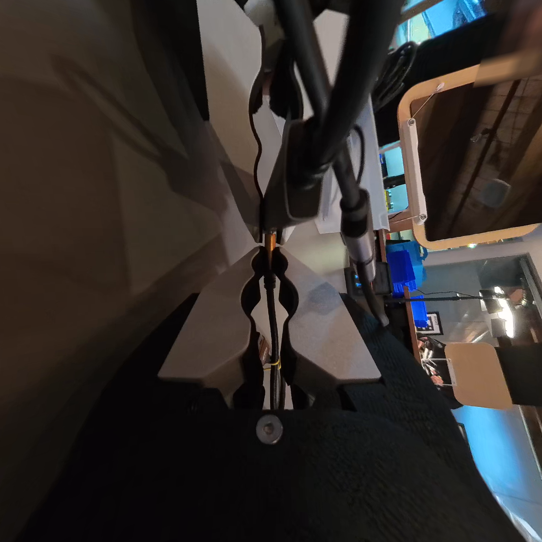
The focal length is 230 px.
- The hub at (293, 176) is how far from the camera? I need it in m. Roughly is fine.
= 0.06
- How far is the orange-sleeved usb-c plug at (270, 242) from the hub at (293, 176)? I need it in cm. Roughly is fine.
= 6
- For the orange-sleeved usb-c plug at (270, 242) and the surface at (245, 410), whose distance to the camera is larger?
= orange-sleeved usb-c plug at (270, 242)
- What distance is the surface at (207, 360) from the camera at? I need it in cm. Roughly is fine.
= 7
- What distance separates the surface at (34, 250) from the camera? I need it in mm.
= 75
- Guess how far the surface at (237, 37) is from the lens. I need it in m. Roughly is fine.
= 0.09
